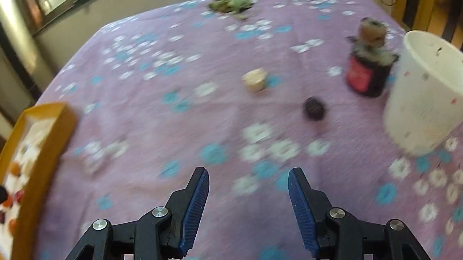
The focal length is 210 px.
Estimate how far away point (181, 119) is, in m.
0.245
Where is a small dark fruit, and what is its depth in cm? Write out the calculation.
Position in the image: (314, 109)
Endpoints: (314, 97), (314, 120)
Apparent size = 120 - 97 = 23 px
Physical size ≈ 2.5 cm
Depth = focal length * physical size / apparent size = 210 * 2.5 / 23 = 22.8 cm
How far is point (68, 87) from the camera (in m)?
0.362
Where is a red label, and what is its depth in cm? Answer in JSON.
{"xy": [367, 71], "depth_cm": 21.0}
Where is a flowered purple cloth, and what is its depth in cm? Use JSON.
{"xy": [180, 68], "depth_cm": 31.8}
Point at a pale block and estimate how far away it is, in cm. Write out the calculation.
Position in the image: (255, 81)
Endpoints: (246, 86), (267, 74)
Apparent size = sqrt((267 - 246)^2 + (86 - 74)^2) = 24 px
Physical size ≈ 3.1 cm
Depth = focal length * physical size / apparent size = 210 * 3.1 / 24 = 27.1 cm
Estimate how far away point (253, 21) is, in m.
0.394
